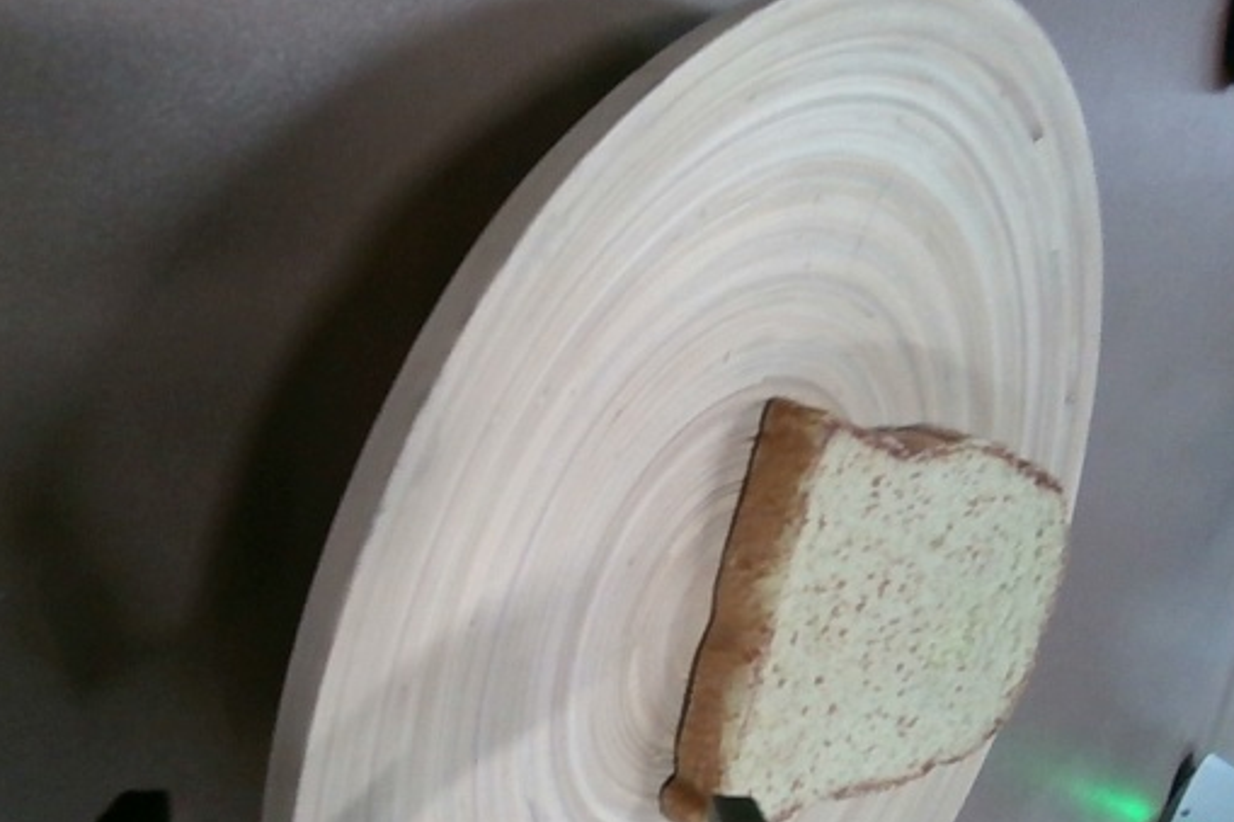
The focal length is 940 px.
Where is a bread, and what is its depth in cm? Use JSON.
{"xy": [890, 566], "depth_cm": 25.9}
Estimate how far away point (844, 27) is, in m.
0.172
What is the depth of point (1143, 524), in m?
0.598
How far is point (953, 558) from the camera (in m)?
0.275
